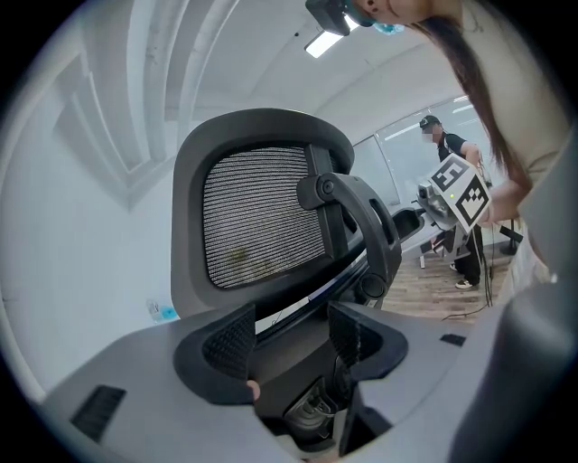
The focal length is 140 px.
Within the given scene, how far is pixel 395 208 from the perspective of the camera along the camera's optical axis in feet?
6.72

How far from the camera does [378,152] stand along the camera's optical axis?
76.41 inches

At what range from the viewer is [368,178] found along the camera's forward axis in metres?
2.24

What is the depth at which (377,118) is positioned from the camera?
1.63 metres

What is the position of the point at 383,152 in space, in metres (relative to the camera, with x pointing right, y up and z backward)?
(1.618, 1.382, -1.889)

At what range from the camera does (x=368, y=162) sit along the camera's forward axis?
7.005 feet

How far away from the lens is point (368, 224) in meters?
0.10

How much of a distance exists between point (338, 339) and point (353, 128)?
2.83m

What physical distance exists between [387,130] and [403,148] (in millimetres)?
410

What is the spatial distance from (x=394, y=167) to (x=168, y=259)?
3.13 m

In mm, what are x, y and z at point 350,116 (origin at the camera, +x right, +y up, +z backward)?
(979, 1863, -1688)

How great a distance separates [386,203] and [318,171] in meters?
2.69

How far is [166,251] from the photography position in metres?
0.76

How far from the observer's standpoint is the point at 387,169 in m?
1.93

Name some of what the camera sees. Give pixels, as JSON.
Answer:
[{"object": "standing person", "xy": [449, 147]}, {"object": "chair", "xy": [262, 218]}]
